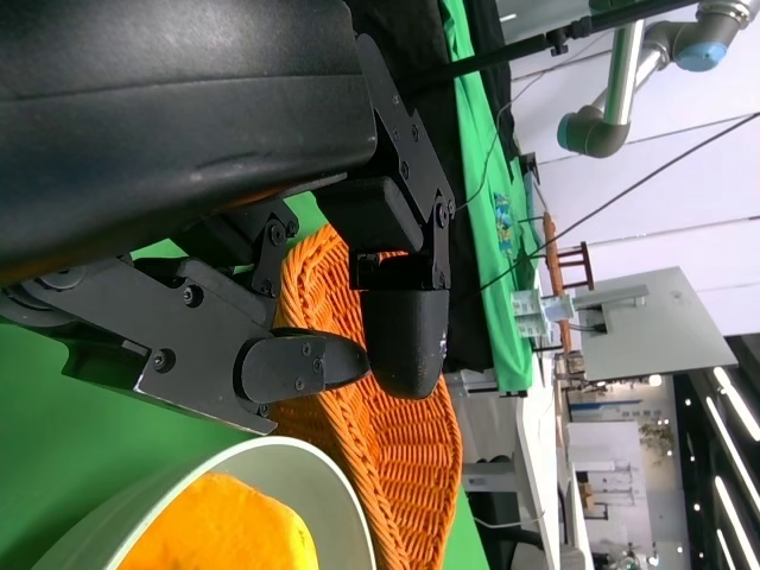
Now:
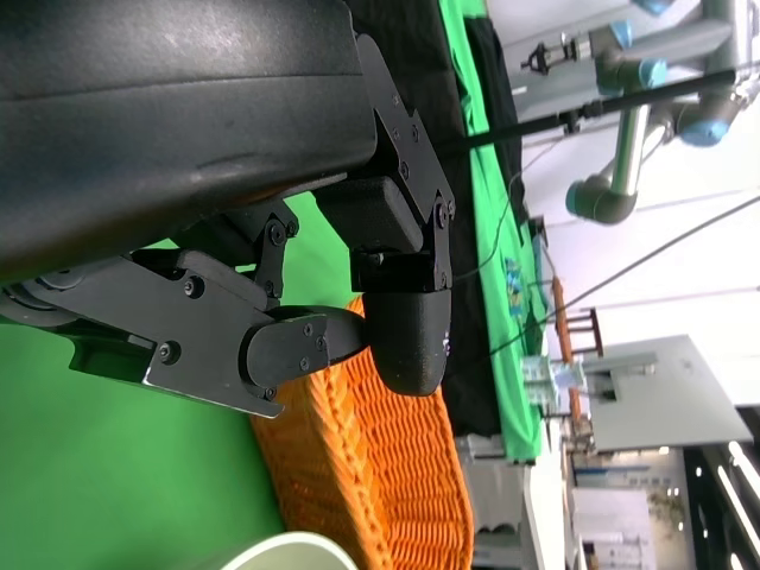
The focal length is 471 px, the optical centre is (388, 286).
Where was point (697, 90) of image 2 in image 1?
[694, 5]
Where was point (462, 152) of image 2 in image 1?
[446, 81]
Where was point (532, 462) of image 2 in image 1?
[524, 393]
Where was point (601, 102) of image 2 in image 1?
[590, 18]
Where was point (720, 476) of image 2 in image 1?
[708, 406]
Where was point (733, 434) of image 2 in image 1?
[720, 360]
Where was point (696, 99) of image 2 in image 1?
[694, 17]
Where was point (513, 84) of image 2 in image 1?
[501, 12]
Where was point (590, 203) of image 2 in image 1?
[582, 137]
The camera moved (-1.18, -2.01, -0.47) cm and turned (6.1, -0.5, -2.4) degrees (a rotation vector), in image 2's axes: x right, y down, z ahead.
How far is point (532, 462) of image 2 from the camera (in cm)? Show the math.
Match in image 1: (524, 393)
Lens distortion: small
With the camera's turn undone = (524, 393) rotated by (-6.1, 0.5, 2.4) degrees = (527, 454)
Shift in y = 454 - 462 = -8 px, too small to triangulate
Estimated depth ≈ 96.6 cm
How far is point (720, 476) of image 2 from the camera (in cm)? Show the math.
Match in image 1: (708, 406)
Lens distortion: small
With the camera's turn undone = (708, 406) rotated by (-6.1, 0.5, 2.4) degrees = (719, 476)
Shift in x = 719 - 720 = -1 px, too small to triangulate
Estimated depth ≈ 439.7 cm
